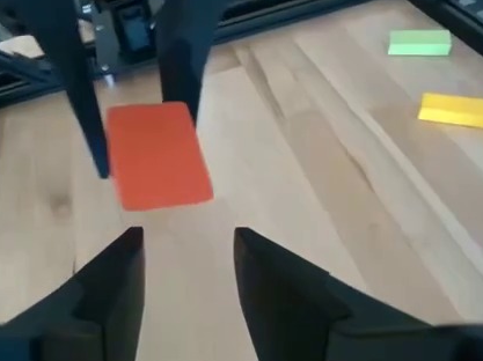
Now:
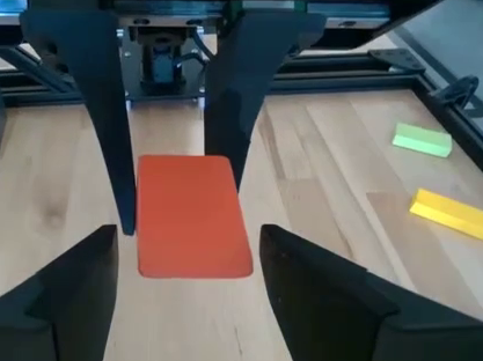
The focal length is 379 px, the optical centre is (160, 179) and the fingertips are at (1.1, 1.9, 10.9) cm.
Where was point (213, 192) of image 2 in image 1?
[174, 132]
